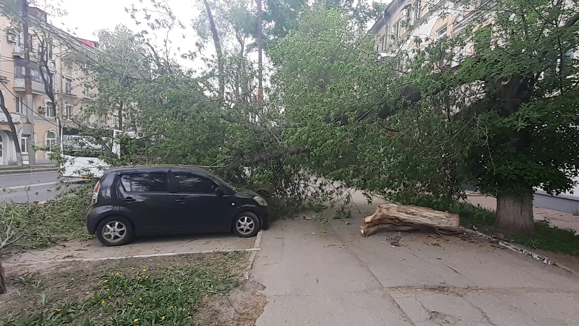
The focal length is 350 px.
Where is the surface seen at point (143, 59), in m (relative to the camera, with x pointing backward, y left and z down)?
(-9.17, 3.74, -2.62)

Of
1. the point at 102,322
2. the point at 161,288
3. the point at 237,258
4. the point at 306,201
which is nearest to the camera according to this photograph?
the point at 102,322

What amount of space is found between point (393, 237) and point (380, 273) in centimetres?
203

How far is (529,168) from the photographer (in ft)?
20.5

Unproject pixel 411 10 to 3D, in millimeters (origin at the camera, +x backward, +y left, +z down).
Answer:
(-7608, -2611, -3255)

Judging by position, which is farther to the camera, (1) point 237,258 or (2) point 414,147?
(2) point 414,147

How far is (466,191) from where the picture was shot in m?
9.97

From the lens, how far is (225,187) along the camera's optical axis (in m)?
7.13

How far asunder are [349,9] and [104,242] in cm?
2326

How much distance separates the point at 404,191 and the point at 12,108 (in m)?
34.3

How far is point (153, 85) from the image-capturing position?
8.19 meters

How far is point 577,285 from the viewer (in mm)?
4534

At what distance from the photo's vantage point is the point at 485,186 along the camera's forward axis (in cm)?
721

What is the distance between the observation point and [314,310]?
12.5ft

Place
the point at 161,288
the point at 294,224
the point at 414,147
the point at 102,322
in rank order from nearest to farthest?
the point at 102,322 < the point at 161,288 < the point at 414,147 < the point at 294,224

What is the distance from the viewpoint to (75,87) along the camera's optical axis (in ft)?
36.5

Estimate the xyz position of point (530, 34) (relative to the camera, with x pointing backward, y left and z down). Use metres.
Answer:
(-5.30, -3.62, -1.93)

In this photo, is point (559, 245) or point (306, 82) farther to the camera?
point (306, 82)

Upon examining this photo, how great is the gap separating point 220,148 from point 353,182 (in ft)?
10.2

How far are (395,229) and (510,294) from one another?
2.99 metres

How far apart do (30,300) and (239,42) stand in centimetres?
2200

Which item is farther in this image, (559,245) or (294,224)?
(294,224)

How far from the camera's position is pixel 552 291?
4315mm
